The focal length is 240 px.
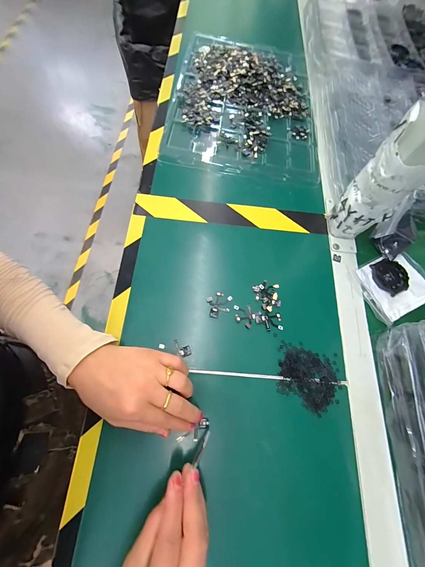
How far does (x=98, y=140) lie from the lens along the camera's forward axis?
1.520 meters

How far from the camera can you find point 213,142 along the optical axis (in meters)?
0.428

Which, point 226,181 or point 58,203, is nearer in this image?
point 226,181

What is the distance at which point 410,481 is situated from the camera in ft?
0.858

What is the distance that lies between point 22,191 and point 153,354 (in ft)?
5.103

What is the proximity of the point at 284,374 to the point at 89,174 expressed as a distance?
147.1cm

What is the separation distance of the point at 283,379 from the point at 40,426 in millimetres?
319

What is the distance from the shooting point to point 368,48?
1.879ft

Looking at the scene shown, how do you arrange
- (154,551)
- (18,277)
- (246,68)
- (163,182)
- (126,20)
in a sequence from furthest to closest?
(126,20) > (246,68) > (163,182) > (18,277) > (154,551)

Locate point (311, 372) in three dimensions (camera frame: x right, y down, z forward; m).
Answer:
(0.122, 0.109, 0.301)

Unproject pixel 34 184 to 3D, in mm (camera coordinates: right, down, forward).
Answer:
(-977, -541, 1346)

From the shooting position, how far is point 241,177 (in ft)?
1.353

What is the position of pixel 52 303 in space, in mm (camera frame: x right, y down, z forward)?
(-189, 23, 289)

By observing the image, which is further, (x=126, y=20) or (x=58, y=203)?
(x=58, y=203)

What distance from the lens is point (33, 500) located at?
1.024 ft

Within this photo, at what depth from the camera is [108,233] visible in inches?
48.73

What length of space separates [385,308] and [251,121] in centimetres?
39.6

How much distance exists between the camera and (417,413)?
0.265 m

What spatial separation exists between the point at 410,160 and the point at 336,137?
0.705ft

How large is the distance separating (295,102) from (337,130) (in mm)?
129

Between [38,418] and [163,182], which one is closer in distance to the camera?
[38,418]

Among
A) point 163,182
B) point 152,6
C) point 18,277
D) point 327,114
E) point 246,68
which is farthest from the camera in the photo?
point 152,6

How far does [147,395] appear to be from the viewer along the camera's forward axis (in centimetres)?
22.9
